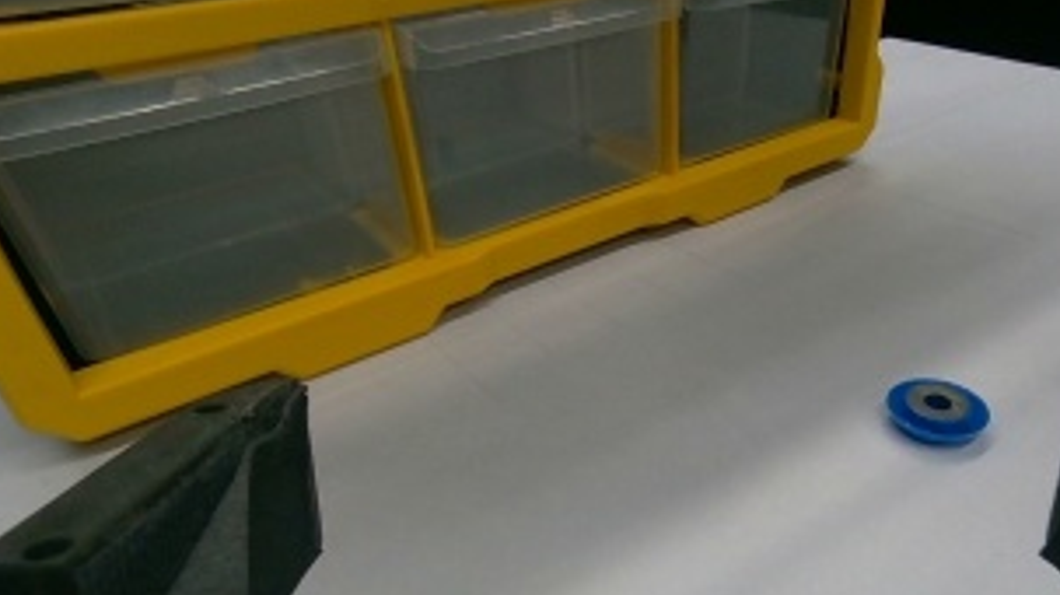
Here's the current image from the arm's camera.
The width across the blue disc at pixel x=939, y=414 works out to 2.8 cm.
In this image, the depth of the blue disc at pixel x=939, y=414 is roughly 22.1 cm.
